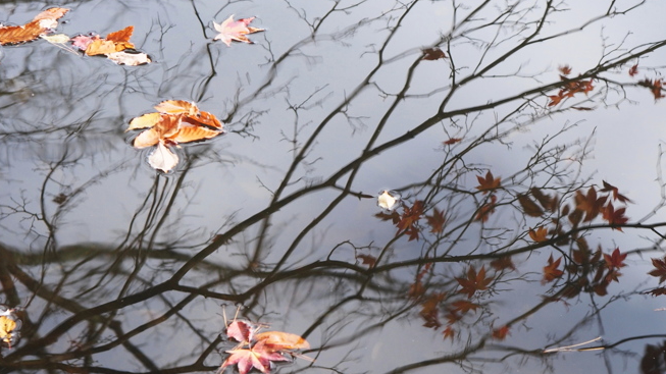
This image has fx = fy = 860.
**Question:** From the viewpoint of this shot, is the spot at pixel [360, 278] under 66 inches away?
**Answer:** yes

**Question:** Compute the depth of the red maple leaf on water @ [254, 359] in camera coordinates.
**Answer:** 27.8 inches

**Question:** Find the distance between the spot at pixel [40, 230] and the camera.
**Answer:** 30.5 inches

**Question:** What is the depth value of the spot at pixel [63, 152]?
**Answer:** 32.8 inches

